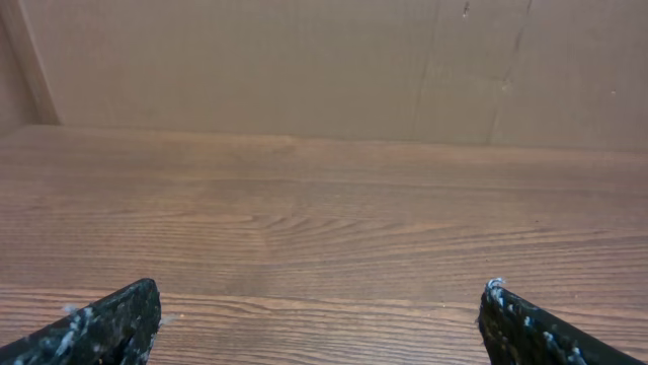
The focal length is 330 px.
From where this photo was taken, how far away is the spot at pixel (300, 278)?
0.320m
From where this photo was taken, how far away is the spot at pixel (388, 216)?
0.412m
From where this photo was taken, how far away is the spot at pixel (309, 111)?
0.594m
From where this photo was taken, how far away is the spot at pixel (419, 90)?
0.576m
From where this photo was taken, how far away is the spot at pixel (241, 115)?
0.597m
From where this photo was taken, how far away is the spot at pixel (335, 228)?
0.388m
